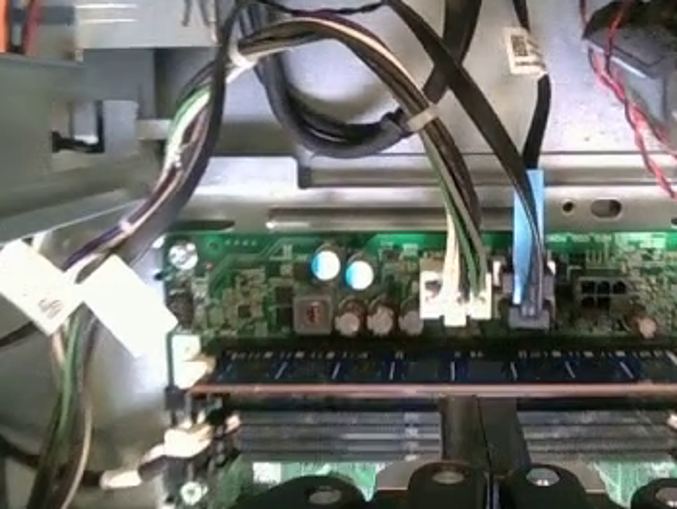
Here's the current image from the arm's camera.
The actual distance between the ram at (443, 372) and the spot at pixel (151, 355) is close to 0.098m.
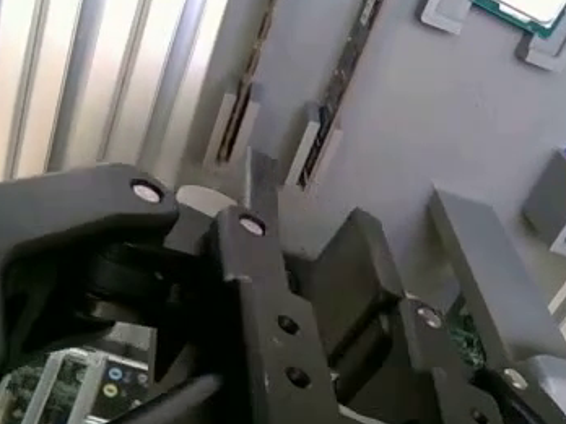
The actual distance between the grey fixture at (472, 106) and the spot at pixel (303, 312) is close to 0.214m.
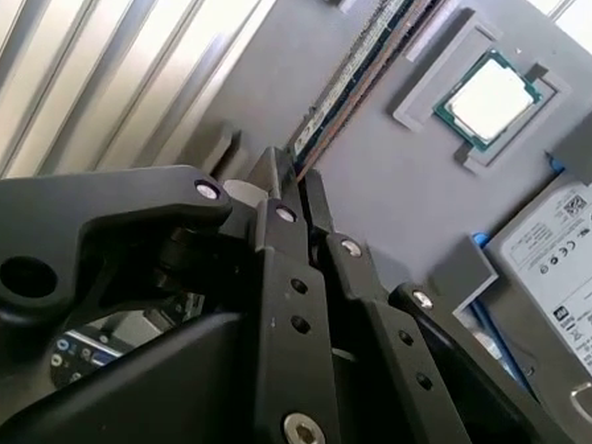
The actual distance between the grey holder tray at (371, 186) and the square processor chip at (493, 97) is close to 0.074m.
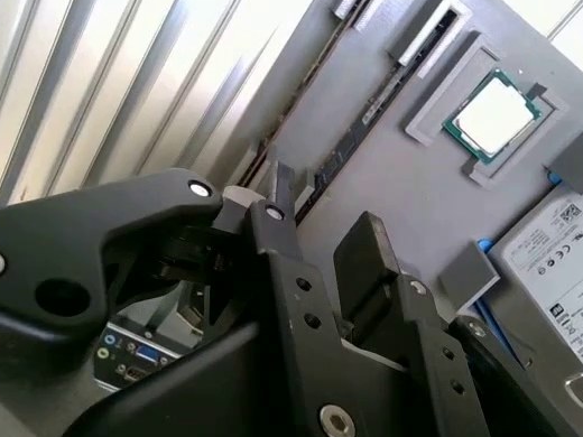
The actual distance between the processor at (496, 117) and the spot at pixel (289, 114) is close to 0.107m.
